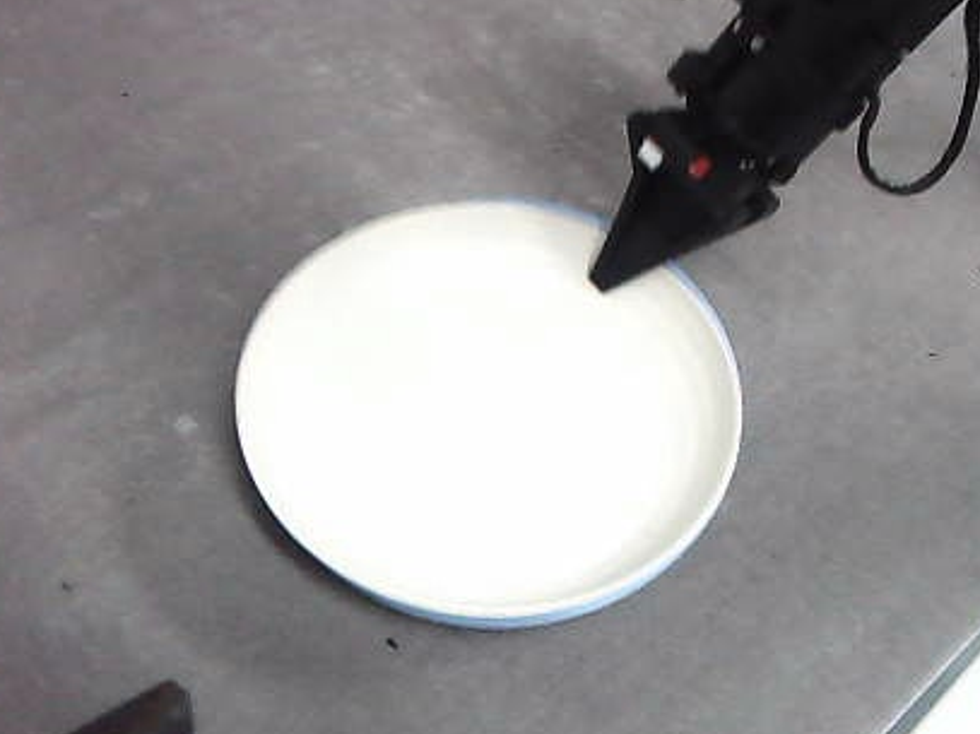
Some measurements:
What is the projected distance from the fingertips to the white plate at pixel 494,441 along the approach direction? 0.35 meters ahead.
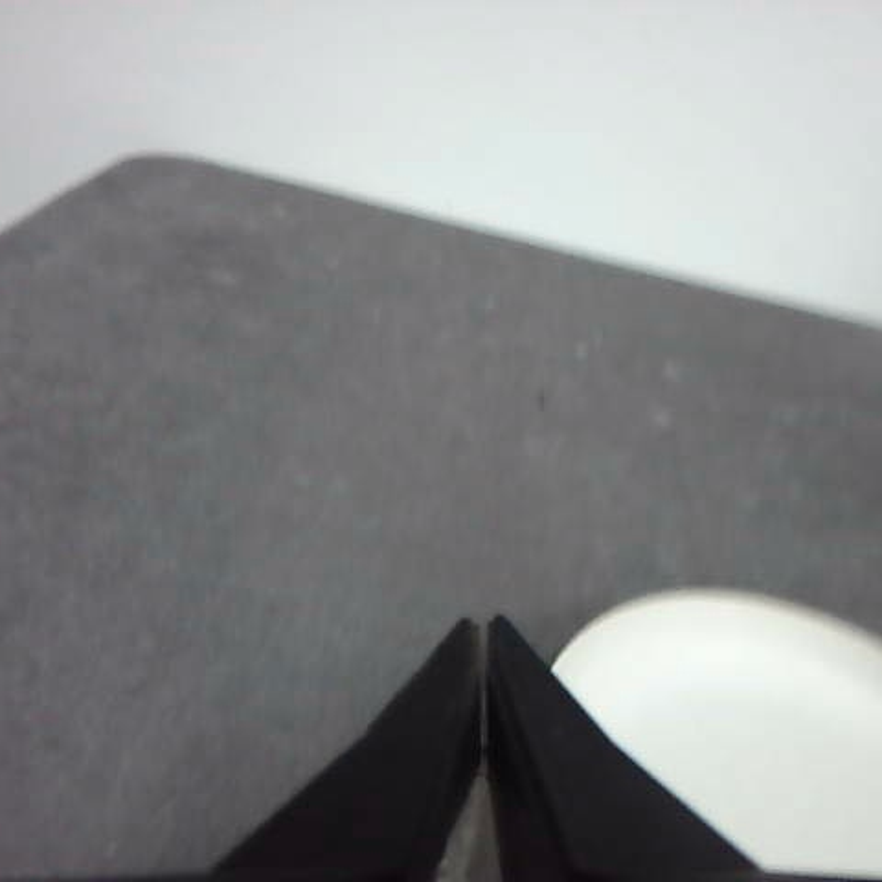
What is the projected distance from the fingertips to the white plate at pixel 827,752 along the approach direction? 0.16 meters ahead.
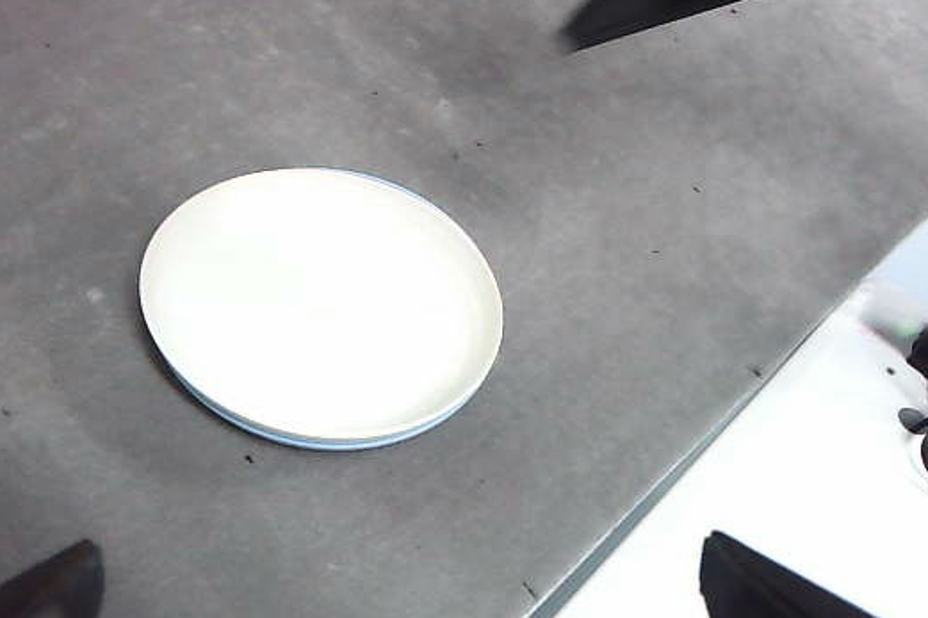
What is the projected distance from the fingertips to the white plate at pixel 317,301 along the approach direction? 0.36 meters ahead.
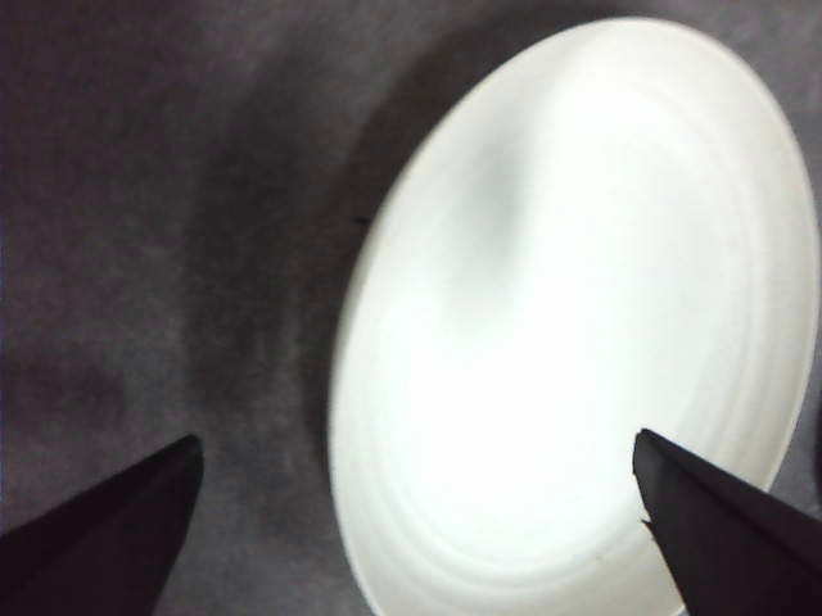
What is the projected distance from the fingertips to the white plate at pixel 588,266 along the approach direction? 0.09 meters ahead.
